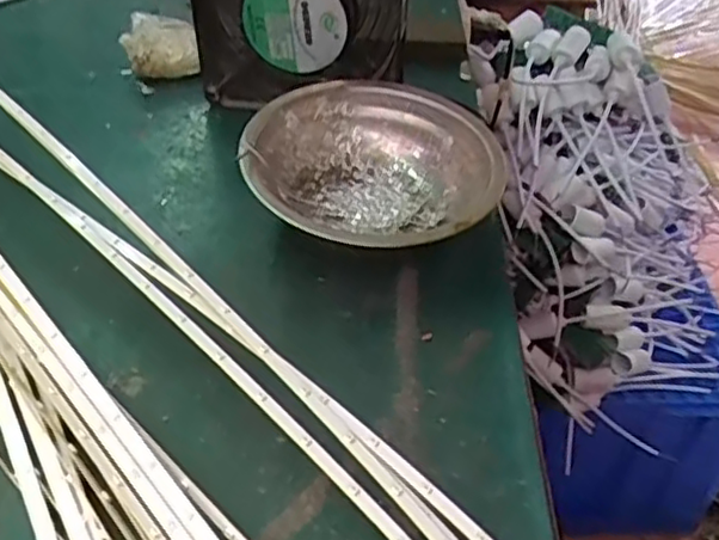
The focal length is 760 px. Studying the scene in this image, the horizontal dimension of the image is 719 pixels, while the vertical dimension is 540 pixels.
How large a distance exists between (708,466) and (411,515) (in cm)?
90.0

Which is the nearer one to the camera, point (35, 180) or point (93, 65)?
point (35, 180)

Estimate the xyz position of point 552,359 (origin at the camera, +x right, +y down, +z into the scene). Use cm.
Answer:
(21.9, 10.1, 86.6)

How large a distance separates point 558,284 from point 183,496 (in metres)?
0.657

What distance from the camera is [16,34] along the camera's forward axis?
21.07 inches

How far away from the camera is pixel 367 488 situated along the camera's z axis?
0.266 metres

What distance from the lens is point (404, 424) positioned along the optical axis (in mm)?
308

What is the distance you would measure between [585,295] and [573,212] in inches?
4.44

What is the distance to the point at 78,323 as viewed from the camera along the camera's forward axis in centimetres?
34.5

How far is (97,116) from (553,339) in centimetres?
57.2

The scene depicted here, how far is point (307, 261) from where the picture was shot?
0.375m

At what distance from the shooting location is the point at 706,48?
2.146 metres

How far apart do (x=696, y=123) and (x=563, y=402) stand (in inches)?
50.02

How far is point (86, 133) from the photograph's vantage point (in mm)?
456

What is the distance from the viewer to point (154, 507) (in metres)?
0.269

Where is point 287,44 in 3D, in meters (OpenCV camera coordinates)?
(-0.041, -0.129, 0.437)

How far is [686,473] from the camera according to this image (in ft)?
3.304

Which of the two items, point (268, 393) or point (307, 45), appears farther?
point (307, 45)

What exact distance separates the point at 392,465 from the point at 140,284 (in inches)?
5.23

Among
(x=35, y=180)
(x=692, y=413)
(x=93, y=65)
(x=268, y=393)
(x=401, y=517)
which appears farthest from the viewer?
(x=692, y=413)

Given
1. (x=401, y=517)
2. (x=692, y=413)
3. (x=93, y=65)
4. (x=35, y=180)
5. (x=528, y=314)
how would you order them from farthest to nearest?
(x=692, y=413) > (x=528, y=314) > (x=93, y=65) > (x=35, y=180) > (x=401, y=517)

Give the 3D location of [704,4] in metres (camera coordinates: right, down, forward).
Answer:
(1.051, -0.811, 2.324)

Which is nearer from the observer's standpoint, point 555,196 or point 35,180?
point 35,180
